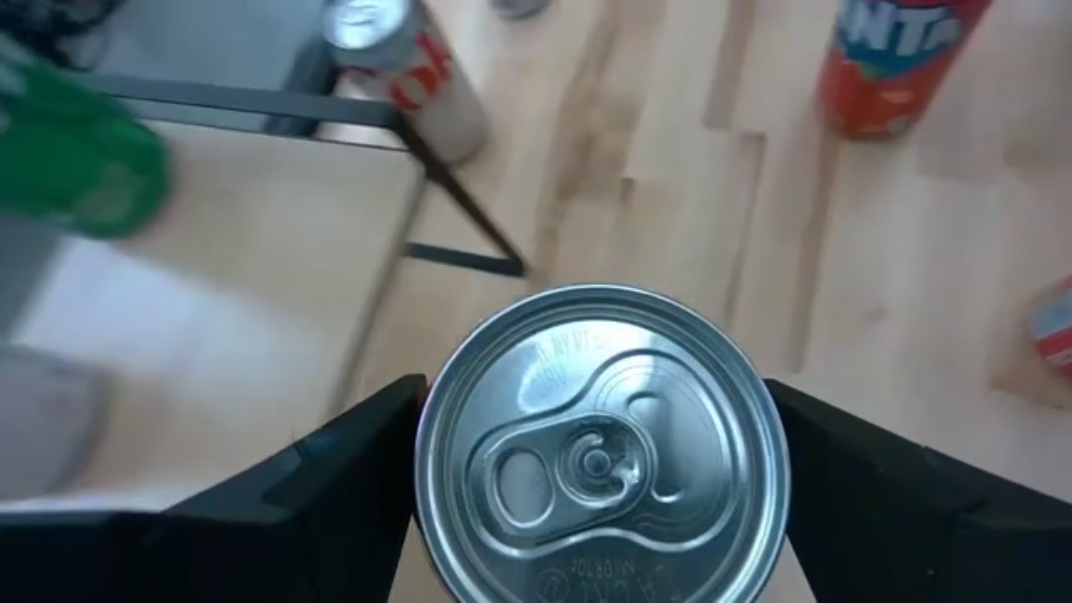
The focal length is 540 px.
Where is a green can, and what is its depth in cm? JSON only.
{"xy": [84, 159], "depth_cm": 23.3}
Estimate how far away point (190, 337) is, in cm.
24.2
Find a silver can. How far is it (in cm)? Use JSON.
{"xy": [605, 458], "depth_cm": 8.4}
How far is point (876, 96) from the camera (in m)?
0.302
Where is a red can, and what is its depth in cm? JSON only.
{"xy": [898, 41], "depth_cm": 26.6}
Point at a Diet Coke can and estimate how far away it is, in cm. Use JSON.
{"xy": [386, 39], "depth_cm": 30.7}
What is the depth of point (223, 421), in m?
0.224
